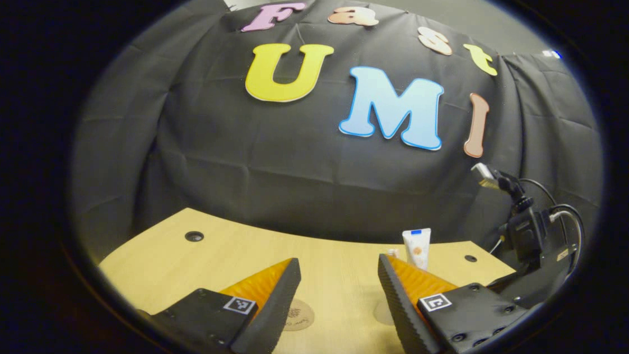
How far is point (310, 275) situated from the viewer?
0.379 meters

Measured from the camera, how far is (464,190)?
663 millimetres

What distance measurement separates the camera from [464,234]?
2.305ft

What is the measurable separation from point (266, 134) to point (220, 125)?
0.758ft

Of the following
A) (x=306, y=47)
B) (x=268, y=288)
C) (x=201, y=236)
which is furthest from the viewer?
(x=306, y=47)

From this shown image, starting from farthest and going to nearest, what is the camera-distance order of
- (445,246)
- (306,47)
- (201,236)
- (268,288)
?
(306,47)
(445,246)
(201,236)
(268,288)

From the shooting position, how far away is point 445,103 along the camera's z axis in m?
0.591

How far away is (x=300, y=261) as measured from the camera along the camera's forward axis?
1.447 feet

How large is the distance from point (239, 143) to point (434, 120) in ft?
2.749

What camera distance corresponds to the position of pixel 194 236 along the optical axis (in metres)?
0.433

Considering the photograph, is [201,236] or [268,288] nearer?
[268,288]

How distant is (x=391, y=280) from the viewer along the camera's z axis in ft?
0.302

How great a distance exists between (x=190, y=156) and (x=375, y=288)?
91.2 centimetres

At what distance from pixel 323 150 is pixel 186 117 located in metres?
0.713

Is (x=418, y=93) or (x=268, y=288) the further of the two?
(x=418, y=93)

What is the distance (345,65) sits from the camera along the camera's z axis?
631 millimetres

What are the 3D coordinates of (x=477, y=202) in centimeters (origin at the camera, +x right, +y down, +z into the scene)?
(88.7, 16.5, 67.0)

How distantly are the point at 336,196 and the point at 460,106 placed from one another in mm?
784

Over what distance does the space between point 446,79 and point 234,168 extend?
1089mm

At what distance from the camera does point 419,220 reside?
0.692 meters

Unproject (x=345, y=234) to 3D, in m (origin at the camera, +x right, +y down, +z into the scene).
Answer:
(0.126, 0.278, 0.718)

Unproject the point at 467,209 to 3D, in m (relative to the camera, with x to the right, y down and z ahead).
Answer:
(0.800, 0.199, 0.677)

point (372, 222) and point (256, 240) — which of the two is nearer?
point (256, 240)
